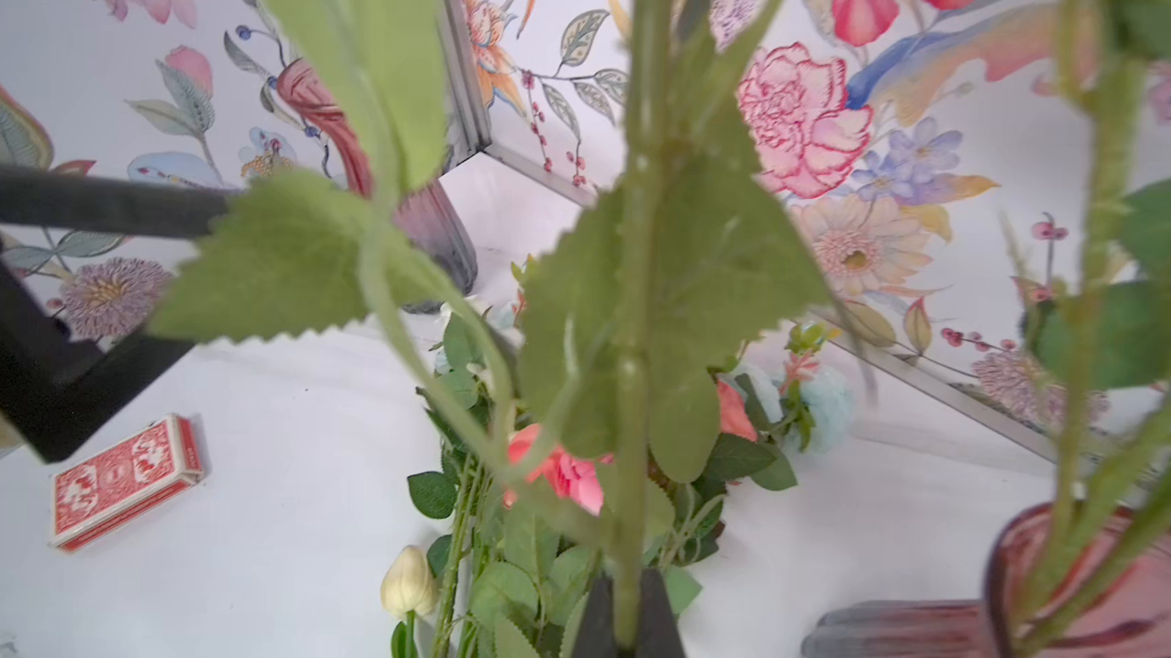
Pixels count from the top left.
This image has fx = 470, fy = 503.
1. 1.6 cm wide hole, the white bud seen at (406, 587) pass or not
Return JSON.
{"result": false}
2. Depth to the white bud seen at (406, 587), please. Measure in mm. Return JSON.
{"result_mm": 319}
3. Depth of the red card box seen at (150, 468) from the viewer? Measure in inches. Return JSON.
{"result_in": 15.2}
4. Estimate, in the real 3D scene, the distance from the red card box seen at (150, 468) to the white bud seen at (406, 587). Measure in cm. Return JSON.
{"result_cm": 25.7}
